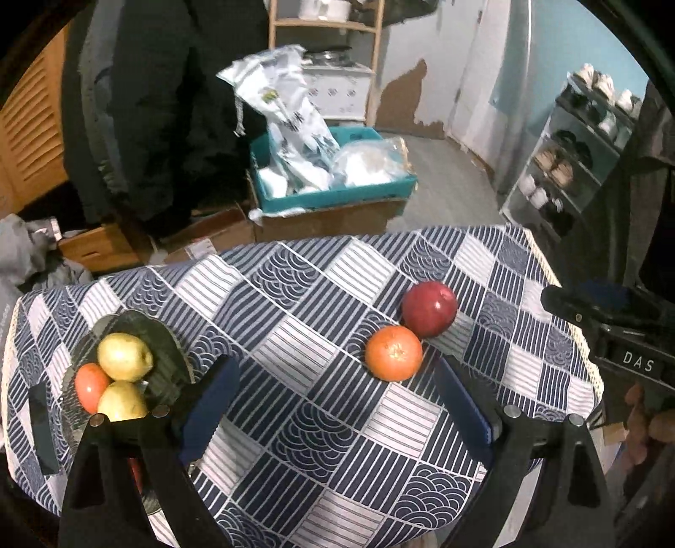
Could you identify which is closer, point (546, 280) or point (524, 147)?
point (546, 280)

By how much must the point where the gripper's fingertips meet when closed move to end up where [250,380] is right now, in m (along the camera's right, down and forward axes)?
(-0.089, 0.066, 0.117)

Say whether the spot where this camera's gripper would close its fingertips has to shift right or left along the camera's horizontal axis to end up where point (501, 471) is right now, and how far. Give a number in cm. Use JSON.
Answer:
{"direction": "right", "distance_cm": 4.4}

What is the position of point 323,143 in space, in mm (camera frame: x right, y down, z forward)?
(-29, -322, 531)

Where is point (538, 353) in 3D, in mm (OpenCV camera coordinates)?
(327, 112, 313)

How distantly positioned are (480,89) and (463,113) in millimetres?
245

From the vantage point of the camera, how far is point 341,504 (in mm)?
189

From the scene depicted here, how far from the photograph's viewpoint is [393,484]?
0.207m

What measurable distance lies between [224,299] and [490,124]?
6.007 feet

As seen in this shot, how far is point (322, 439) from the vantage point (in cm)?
23.5

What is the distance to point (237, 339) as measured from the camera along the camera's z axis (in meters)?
0.266

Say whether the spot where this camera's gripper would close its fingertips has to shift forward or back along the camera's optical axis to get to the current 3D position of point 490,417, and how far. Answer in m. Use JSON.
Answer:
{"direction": "back", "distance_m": 0.065}

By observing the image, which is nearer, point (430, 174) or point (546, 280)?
point (546, 280)

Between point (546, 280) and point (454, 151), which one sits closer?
point (546, 280)

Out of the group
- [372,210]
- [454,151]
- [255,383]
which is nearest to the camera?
[255,383]

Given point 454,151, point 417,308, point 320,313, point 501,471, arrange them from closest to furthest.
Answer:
point 501,471 < point 417,308 < point 320,313 < point 454,151

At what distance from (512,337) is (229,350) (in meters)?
0.400

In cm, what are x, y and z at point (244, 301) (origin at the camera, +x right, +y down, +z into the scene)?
(-11.1, 2.1, 30.0)

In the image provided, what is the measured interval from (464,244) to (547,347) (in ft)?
0.774

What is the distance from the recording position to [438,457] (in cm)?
22.6

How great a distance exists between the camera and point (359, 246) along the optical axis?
361 millimetres

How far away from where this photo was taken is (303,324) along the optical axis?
0.308 m

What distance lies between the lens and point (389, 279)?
362mm

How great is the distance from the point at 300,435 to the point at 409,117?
72.81 inches

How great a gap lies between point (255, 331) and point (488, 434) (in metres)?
0.262

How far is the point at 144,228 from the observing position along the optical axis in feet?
2.278

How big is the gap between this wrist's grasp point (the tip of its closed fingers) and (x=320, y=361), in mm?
166
